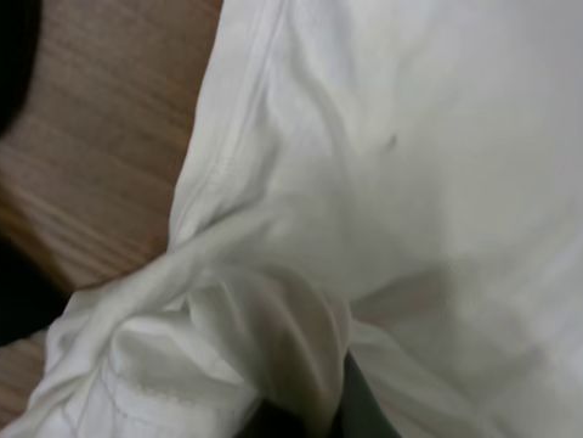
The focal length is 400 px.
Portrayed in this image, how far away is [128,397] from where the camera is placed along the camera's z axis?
0.481 ft

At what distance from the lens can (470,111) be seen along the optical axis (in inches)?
6.57

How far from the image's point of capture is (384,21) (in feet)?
0.503

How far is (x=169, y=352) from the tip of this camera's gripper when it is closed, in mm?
73

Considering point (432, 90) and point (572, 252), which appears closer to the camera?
point (432, 90)

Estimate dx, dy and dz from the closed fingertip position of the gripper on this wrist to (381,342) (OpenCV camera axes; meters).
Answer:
(0.037, 0.025, 0.091)

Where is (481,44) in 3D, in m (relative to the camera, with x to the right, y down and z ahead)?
(0.080, -0.074, 0.160)

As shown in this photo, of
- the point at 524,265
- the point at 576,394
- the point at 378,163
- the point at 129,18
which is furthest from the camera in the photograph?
the point at 576,394

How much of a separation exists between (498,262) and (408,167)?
0.068 metres

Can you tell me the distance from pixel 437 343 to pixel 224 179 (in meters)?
0.131

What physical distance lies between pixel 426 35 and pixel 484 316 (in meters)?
0.136

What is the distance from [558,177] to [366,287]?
0.107 m

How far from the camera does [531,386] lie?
0.206 metres

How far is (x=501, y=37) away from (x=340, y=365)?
156 millimetres

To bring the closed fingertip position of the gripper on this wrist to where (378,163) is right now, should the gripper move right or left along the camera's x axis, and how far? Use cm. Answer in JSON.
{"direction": "right", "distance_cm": 3.1}

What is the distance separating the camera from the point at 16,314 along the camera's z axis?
0.538 ft

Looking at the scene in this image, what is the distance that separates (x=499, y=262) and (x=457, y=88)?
8.6 cm

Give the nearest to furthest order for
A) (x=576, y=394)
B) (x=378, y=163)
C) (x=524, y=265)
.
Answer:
(x=378, y=163)
(x=524, y=265)
(x=576, y=394)

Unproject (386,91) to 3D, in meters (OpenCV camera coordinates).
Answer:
(0.040, -0.052, 0.160)

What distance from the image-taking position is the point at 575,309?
198 millimetres

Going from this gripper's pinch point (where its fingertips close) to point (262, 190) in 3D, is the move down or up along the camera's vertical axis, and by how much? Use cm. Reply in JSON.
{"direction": "up", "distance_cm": 4.6}

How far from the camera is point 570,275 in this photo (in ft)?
0.631

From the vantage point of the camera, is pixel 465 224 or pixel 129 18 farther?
pixel 465 224

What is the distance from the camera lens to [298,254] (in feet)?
0.559

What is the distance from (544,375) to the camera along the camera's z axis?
20.6 cm

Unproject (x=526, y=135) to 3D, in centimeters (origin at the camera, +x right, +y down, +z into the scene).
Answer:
(10.8, -3.8, 17.2)

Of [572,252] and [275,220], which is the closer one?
[275,220]
